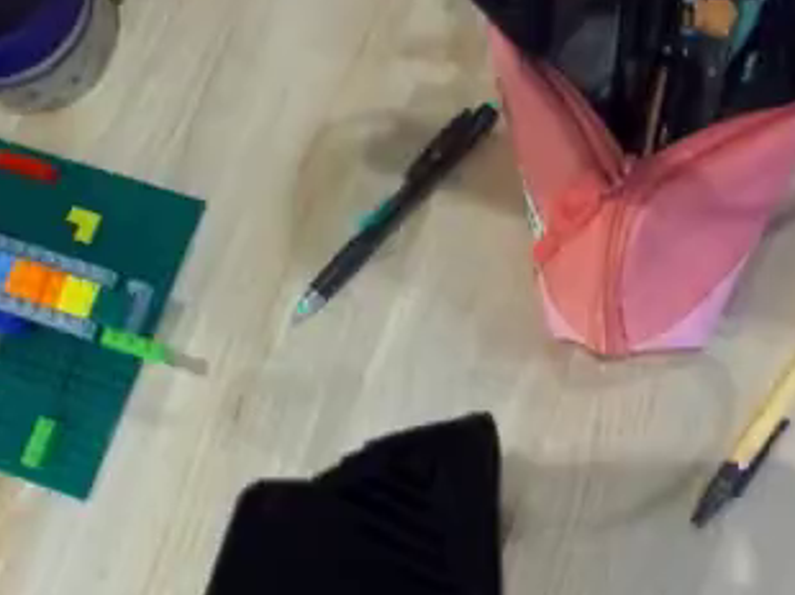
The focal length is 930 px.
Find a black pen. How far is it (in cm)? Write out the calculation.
Pixel: (465, 132)
Edges: (292, 314), (489, 104)
Size in pixels = sqrt((489 - 292)**2 + (314 - 104)**2) = 288 px
True size ~ 14.3 cm
Depth = focal length * true size / size in pixels = 930 * 14.3 / 288 = 46.2 cm
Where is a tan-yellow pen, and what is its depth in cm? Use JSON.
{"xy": [762, 432], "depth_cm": 42.8}
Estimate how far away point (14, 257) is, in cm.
41.6
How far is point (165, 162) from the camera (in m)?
0.487
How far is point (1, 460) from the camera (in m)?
0.461
